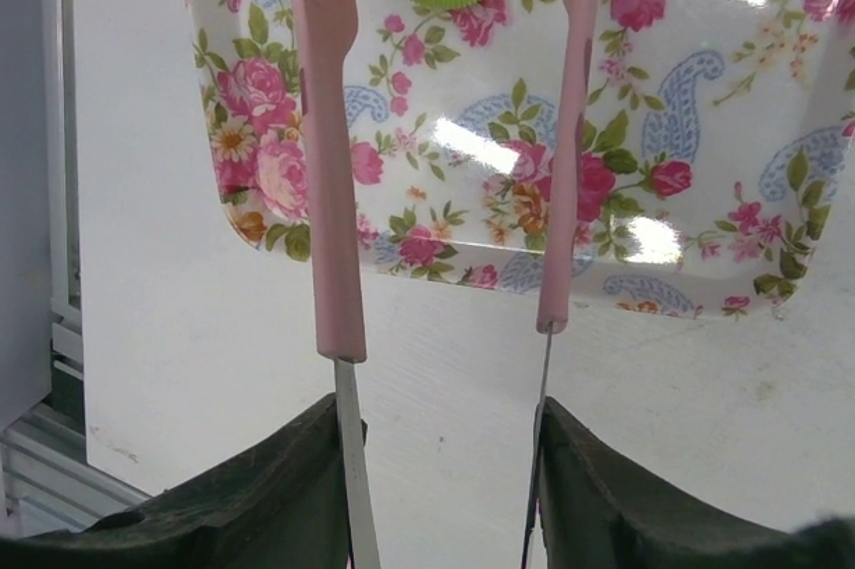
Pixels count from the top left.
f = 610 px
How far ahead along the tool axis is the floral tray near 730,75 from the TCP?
0.095 m
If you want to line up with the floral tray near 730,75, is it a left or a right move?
right
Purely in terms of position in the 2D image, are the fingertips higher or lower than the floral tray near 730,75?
lower
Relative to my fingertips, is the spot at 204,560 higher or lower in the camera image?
lower
